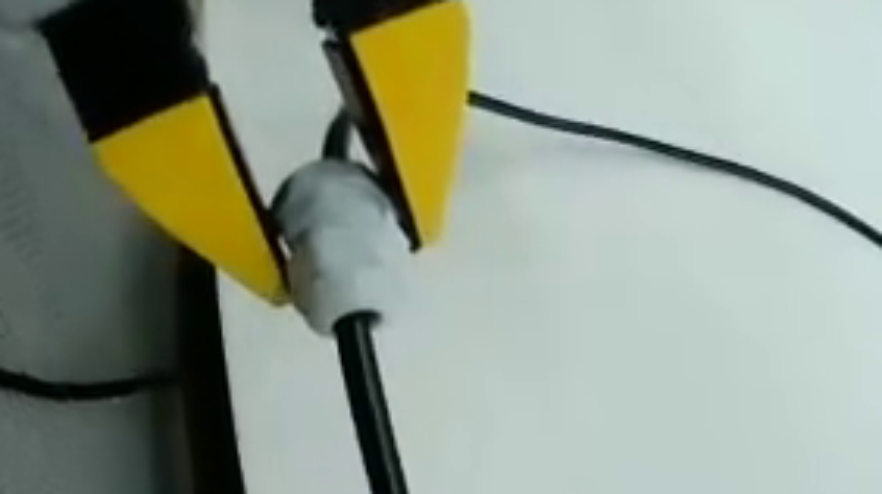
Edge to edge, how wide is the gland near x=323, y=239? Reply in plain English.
The real width of the gland near x=323, y=239 is roughly 0.021 metres.
